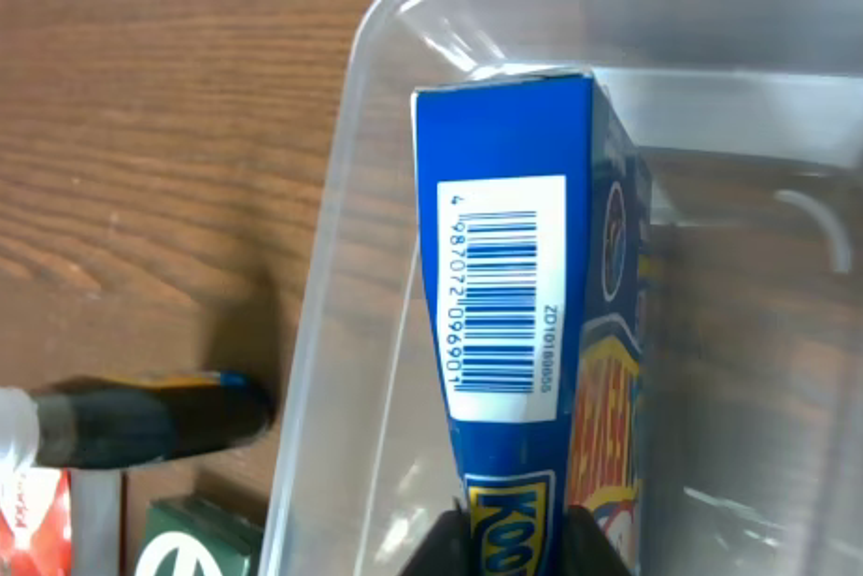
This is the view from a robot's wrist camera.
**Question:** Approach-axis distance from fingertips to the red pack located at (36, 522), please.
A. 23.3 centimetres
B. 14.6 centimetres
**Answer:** B

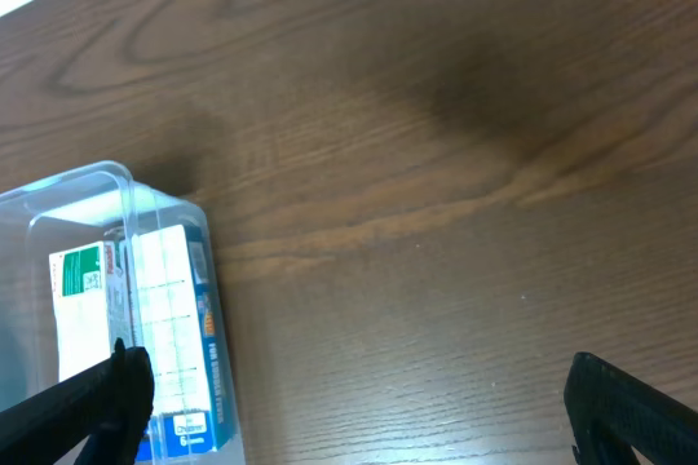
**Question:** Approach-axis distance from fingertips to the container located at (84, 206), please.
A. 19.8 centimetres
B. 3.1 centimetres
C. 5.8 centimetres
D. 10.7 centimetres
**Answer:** A

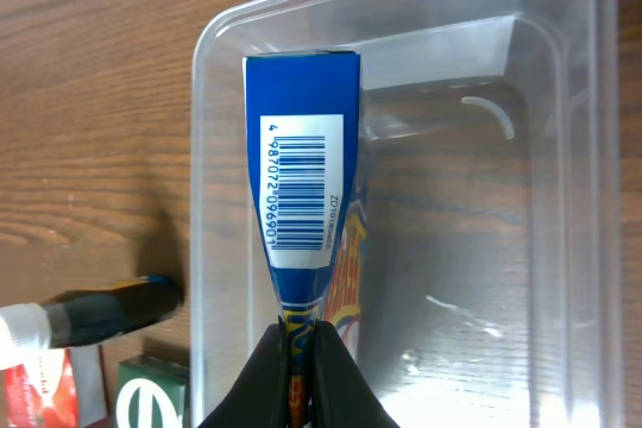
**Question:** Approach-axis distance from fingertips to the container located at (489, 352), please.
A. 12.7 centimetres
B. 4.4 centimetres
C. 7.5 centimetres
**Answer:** C

